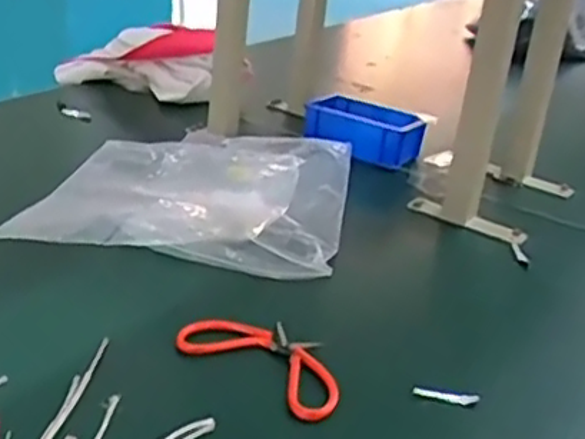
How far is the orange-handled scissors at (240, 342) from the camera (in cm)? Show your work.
Edge pixels: (184, 325), (334, 411)
True size across the line of sight ≈ 13.4 cm
Apparent size = sqrt((334 - 184)^2 + (411 - 325)^2) = 173 px
Focal length ≈ 810 px
Distance = focal length * true size / apparent size = 810 * 13.4 / 173 = 62.7 cm
